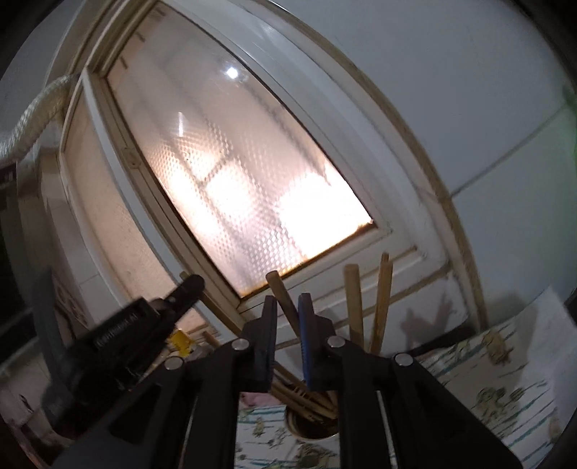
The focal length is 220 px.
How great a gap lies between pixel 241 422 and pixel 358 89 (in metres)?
0.513

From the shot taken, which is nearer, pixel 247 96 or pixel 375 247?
pixel 375 247

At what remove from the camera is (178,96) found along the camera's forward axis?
14.74 inches

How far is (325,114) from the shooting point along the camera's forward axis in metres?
0.262

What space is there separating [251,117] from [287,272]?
297mm

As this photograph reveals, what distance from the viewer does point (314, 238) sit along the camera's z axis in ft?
1.231

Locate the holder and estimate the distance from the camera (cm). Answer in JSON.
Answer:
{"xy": [314, 428], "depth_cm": 15.8}

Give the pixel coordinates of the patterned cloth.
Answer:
[505,390]

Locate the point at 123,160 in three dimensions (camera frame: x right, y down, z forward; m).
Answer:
(-0.344, -0.176, 0.348)

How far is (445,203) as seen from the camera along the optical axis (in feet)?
0.414

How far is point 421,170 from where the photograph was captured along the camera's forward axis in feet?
0.424

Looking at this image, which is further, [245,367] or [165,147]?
[165,147]

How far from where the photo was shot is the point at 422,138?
0.115 metres

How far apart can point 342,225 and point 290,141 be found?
0.167 m

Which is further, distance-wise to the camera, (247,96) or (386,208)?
(247,96)

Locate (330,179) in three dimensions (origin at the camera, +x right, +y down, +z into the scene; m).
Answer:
(0.070, -0.101, 0.334)

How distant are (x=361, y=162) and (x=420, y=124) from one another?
0.163 meters

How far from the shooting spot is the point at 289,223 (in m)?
0.382

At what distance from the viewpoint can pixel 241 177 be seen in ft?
1.267
